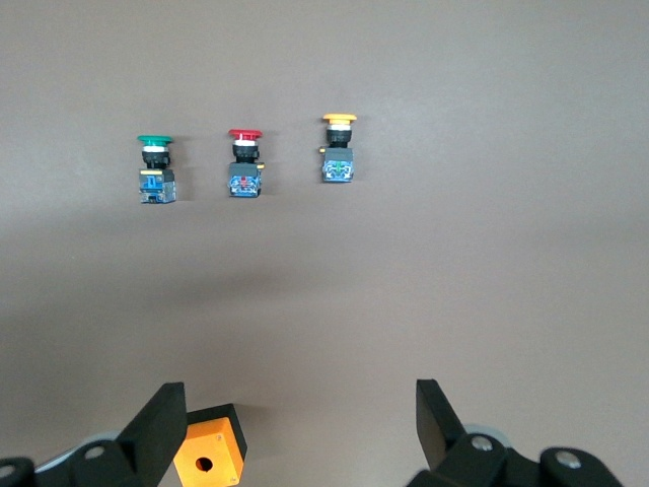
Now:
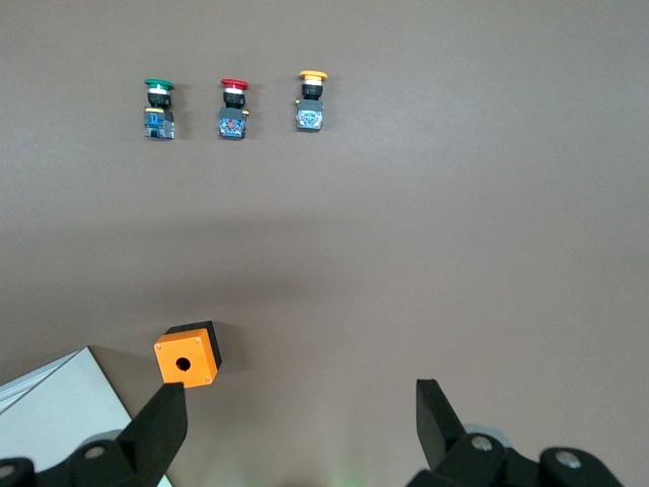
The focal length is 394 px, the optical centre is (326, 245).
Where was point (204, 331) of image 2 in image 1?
[226, 421]
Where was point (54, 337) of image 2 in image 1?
[50, 432]
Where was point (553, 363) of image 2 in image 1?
[629, 427]
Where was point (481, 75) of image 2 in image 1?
[538, 104]
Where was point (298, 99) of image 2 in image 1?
[323, 148]
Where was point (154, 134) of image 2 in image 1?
[153, 200]
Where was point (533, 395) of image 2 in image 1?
[608, 463]
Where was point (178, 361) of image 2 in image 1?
[199, 461]
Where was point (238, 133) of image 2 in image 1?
[253, 192]
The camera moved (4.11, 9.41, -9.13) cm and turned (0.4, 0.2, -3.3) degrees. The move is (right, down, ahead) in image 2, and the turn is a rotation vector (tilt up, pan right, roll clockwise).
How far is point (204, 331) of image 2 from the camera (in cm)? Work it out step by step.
Match in image 1: (226, 421)
Lens distortion: small
Corrected for the turn = (226, 421) rotated by (-0.4, -0.2, 3.3) degrees = (214, 418)
Parallax in y = 418 − 331 = 87 px
Pixels from centre = 418 − 245 = 173 px
Depth = (focal length × move down − pixels from centre × move ahead) ÷ parallax = (394 × 9.41 − 173 × (-9.13)) ÷ 87 = (3707.54 − (-1579.49)) ÷ 87 = 5287.03 ÷ 87 = 60.8 cm
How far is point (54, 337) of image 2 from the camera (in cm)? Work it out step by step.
Match in image 1: (50, 432)
Lens distortion: small
Corrected for the turn = (50, 432) rotated by (-0.4, -0.2, 3.3) degrees = (37, 419)
Parallax in y = 419 − 337 = 82 px
Pixels from centre = 419 − 245 = 174 px
Depth = (focal length × move down − pixels from centre × move ahead) ÷ parallax = (394 × 9.41 − 174 × (-9.13)) ÷ 82 = (3707.54 − (-1588.62)) ÷ 82 = 5296.16 ÷ 82 = 64.6 cm
